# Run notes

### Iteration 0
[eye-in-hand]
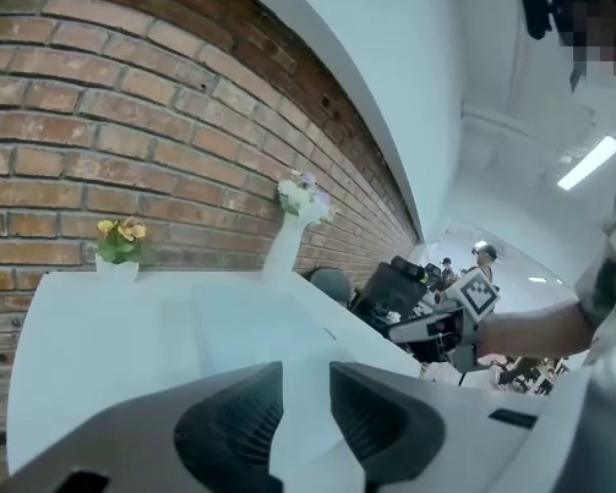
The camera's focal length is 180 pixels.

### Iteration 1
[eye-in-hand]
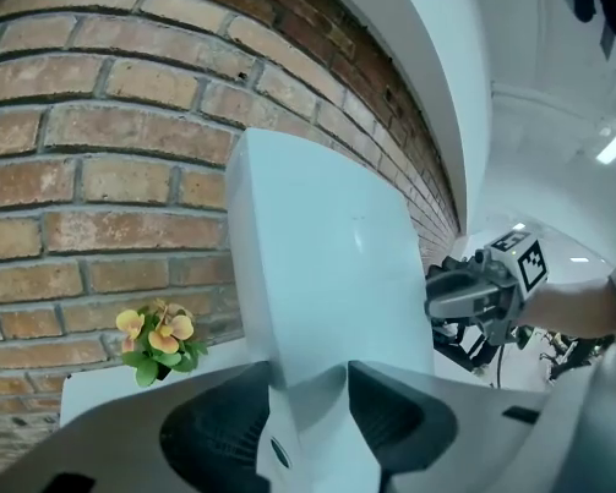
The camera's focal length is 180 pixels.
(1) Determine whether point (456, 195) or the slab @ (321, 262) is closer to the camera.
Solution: The slab @ (321, 262).
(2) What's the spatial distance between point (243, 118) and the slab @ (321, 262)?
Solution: roughly 9.8 inches
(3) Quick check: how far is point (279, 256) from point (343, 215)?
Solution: 2.1 inches
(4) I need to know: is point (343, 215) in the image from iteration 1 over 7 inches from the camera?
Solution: No
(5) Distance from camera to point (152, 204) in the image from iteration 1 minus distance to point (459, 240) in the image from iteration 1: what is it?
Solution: Just about -95.8 inches.
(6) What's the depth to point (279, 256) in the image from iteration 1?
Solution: 3.8 inches or so.
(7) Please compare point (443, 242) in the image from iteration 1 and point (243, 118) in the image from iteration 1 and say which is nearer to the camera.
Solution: Point (243, 118) in the image from iteration 1, I think.
